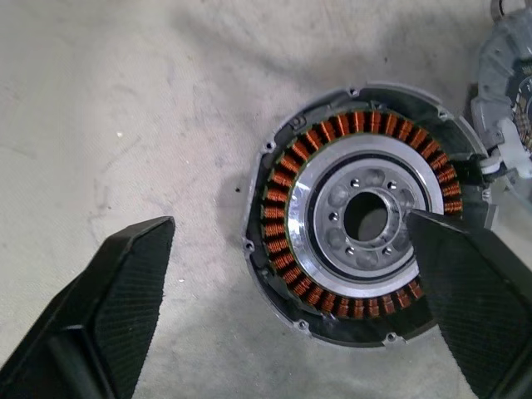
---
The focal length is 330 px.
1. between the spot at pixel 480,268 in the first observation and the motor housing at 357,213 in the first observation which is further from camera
motor housing at 357,213 in the first observation
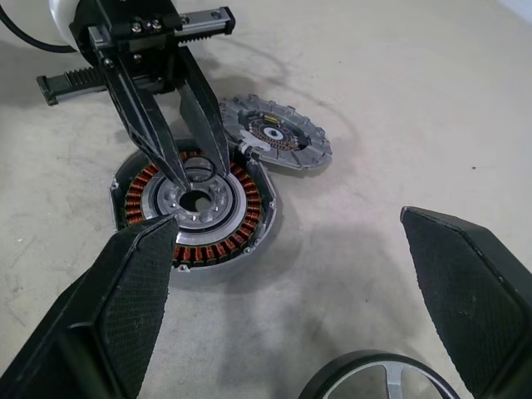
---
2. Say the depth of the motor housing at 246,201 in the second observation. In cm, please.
19.3
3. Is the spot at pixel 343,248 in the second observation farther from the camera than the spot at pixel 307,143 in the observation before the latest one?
yes
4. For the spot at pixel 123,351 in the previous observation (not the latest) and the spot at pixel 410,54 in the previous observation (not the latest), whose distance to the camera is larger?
spot at pixel 410,54 in the previous observation (not the latest)
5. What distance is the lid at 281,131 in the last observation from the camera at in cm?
25.2
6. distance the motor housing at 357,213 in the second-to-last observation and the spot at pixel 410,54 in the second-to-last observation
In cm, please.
7.6
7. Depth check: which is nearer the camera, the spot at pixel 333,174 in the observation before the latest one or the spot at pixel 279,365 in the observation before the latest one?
spot at pixel 333,174 in the observation before the latest one
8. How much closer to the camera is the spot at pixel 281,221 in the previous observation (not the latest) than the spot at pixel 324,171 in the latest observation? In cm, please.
13.3
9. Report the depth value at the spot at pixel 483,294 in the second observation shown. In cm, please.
6.6
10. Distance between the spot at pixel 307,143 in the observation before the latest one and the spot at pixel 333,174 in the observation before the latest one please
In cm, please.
1.4
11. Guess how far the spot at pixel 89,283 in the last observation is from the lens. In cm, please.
6.4
